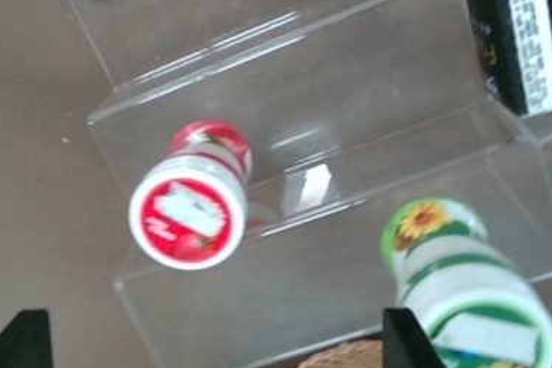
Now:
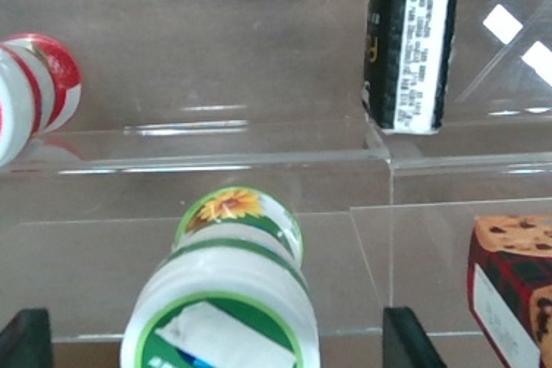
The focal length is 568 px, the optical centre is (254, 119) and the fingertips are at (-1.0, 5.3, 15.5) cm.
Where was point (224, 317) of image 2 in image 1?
[477, 319]
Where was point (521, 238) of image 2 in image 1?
out of view
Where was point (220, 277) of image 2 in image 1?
[464, 293]
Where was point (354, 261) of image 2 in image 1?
[527, 225]
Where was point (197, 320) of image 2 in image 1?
[458, 327]
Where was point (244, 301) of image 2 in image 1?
[487, 305]
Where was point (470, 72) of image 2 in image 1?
out of view
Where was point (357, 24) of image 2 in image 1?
[459, 22]
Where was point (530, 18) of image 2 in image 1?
out of view
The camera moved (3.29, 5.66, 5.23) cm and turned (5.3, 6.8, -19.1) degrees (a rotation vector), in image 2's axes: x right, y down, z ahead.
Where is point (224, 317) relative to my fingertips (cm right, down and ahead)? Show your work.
Match in image 1: (477, 319)
Lens distortion: small
With the camera's turn undone = (477, 319) rotated by (-5.3, -6.8, 19.1) degrees = (325, 424)
Disparity in y = 424 - 317 = 107 px
Pixels from centre = 424 - 119 = 305 px
Depth = (focal length * move down - pixels from centre * move ahead) / disparity = (568 * 5.66 - 305 * 5.23) / 107 = (3214.88 - 1595.15) / 107 = 1619.73 / 107 = 15.1 cm
Right of the camera = (x - centre x) * depth / focal length = (224 - 254) * 15.1 / 568 = -0.8 cm
Down from the camera = (y - centre y) * depth / focal length = (317 - 119) * 15.1 / 568 = 5.3 cm
From the fingertips = (right, down, depth) - fingertips = (-0.8, 5.3, 15.1) - (-1.0, 5.3, 15.5) = (0.2, 0.0, -0.4) cm
Would the fingertips close on that exact spot? yes
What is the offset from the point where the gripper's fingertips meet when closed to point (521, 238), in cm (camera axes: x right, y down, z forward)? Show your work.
Match in image 1: out of view, so can't triangulate
Estimated depth: about 20.4 cm
Right of the camera = (x - centre x) * depth / focal length = (521 - 254) * 20.4 / 568 = 9.6 cm
Down from the camera = (y - centre y) * depth / focal length = (238 - 119) * 20.4 / 568 = 4.3 cm
From the fingertips = (right, down, depth) - fingertips = (9.6, 4.3, 20.4) - (-1.0, 5.3, 15.5) = (10.6, -1.0, 4.9) cm
Would the fingertips close on that exact spot? no
